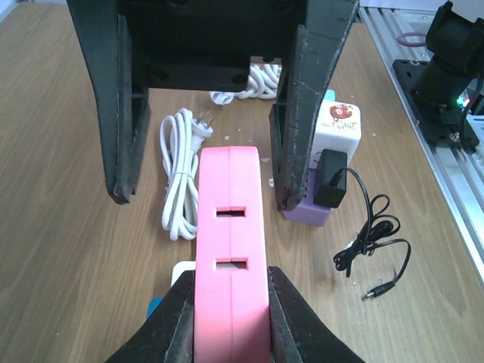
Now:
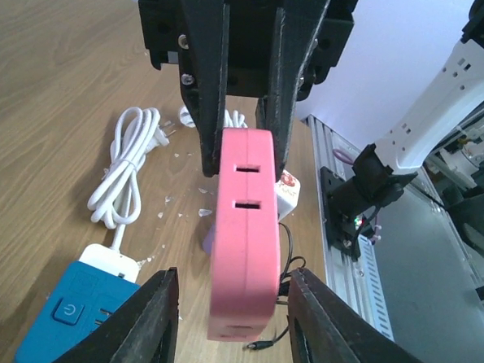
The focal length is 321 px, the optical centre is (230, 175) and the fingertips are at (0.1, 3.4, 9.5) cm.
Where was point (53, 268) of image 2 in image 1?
[159, 292]
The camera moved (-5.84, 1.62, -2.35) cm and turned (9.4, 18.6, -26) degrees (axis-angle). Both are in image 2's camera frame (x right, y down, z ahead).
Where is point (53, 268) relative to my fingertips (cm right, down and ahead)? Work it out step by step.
Match in image 1: (159, 292)
Lens distortion: small
With the camera's turn undone = (159, 292) rotated by (-9.4, -18.6, 26) degrees = (-44, 299)
Shift in x = -44 - 53 = -97 px
Pixels from centre = -44 - 230 = -274 px
Depth = (focal length * move right - pixels from centre * move ahead) / shift = (321 * (-5.84) - (-274) * (-2.35)) / (-97) = (-1874.64 - 643.9) / (-97) = -2518.54 / (-97) = 26.0 cm
Right of the camera ≈ -14.6 cm
Down from the camera ≈ 7.6 cm
From the fingertips = (right, down, depth) - fingertips = (-14.6, 7.6, 26.0) - (0.1, 3.4, 9.5) = (-14.7, 4.2, 16.5) cm
Is that point where the fingertips would close? no
